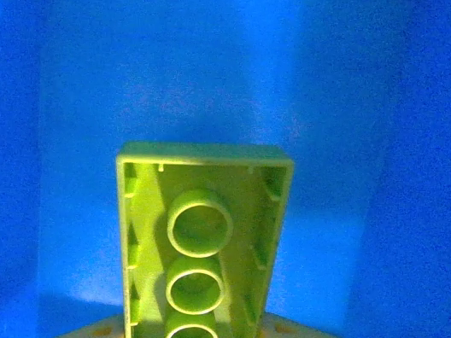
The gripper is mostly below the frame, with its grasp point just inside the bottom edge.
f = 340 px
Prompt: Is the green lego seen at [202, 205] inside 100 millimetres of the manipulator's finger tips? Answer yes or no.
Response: yes

